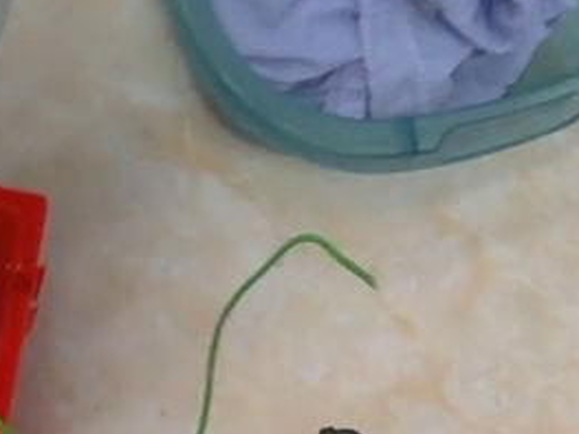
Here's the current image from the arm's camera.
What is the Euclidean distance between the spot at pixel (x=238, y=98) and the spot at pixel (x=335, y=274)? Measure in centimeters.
Just about 11.8 cm.

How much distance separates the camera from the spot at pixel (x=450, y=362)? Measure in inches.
The camera is 18.4 in from the spot at pixel (x=450, y=362).

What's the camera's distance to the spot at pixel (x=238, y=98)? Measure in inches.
The spot at pixel (x=238, y=98) sits about 15.0 in away.

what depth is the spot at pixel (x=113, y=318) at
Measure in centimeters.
That's 41.9 cm.

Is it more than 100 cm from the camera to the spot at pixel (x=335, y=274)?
no

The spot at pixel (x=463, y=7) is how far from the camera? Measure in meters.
Roughly 0.456 m.

